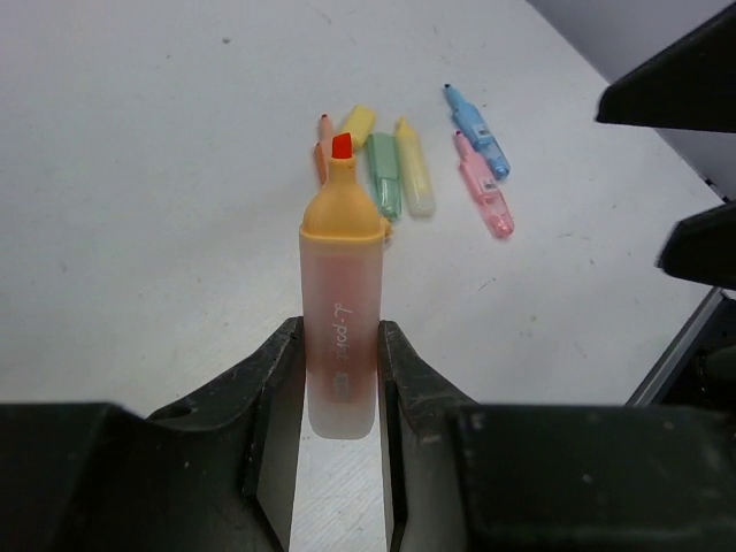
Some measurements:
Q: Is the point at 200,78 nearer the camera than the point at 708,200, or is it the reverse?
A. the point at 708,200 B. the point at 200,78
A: B
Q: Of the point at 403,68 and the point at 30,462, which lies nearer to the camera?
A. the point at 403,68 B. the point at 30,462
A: B
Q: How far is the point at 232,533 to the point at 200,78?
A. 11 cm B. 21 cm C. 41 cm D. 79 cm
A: C
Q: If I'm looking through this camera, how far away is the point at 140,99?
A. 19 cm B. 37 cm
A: B
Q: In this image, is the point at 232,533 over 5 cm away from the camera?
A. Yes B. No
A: A
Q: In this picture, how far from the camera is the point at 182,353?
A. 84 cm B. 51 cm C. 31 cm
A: C
